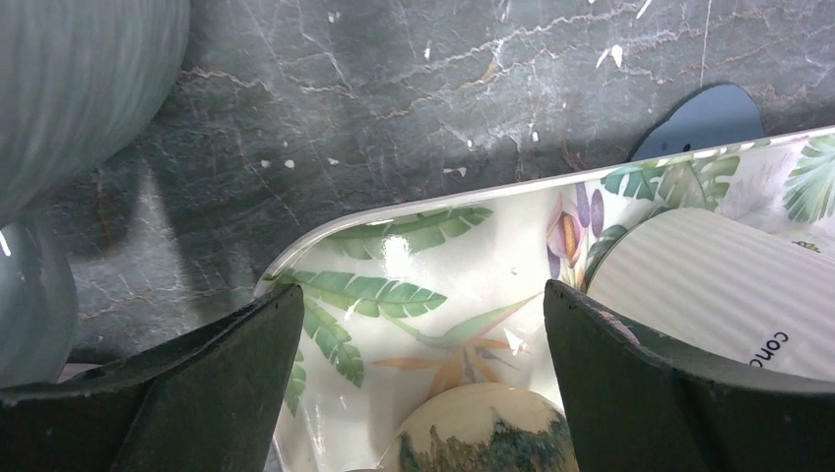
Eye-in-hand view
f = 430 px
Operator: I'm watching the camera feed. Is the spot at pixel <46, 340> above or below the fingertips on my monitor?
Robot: below
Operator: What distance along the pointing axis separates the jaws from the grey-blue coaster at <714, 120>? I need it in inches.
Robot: 3.0 inches
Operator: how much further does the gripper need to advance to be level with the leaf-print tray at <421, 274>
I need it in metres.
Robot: 0.015 metres
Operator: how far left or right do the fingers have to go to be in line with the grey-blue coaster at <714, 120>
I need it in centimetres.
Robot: 13.1 centimetres right
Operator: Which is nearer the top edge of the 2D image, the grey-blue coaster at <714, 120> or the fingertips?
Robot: the grey-blue coaster at <714, 120>
